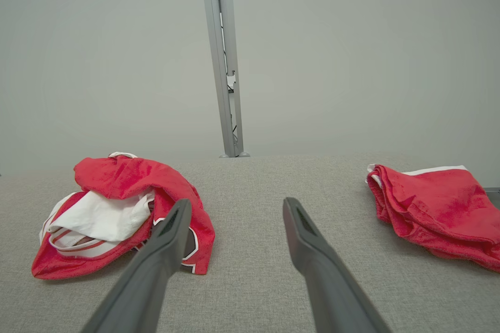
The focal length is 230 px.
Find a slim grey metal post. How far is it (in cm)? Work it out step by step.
Location: (214, 31)
Edges: (214, 79), (238, 77)
Apparent span = sqrt((238 - 214)**2 + (79 - 77)**2) = 24 px
Real span ~ 6.9 cm
Depth = focal length * real span / apparent span = 230 * 6.9 / 24 = 66.1 cm
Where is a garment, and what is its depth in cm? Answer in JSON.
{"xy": [120, 176], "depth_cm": 25.0}
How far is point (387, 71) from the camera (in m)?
0.62
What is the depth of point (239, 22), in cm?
59.3
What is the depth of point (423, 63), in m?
0.60
